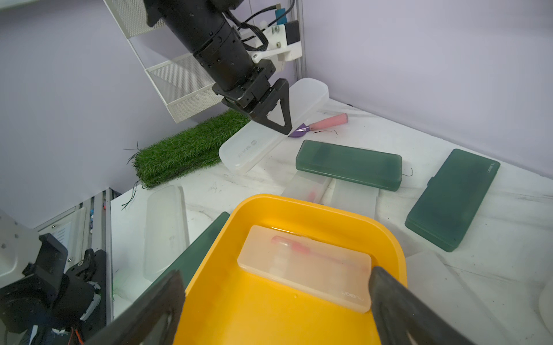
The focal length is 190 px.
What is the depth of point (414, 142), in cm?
44.6
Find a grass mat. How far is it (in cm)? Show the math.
Location: (188, 149)
Edge pixels: (185, 130), (202, 167)
Apparent span = sqrt((202 - 185)^2 + (167 - 130)^2) = 41 px
Physical span: about 10.7 cm
Distance = focal length * physical span / apparent span = 190 * 10.7 / 41 = 49.6 cm
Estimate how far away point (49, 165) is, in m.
0.464
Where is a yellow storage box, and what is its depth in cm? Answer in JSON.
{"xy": [299, 205], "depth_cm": 31.1}
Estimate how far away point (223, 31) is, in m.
0.219
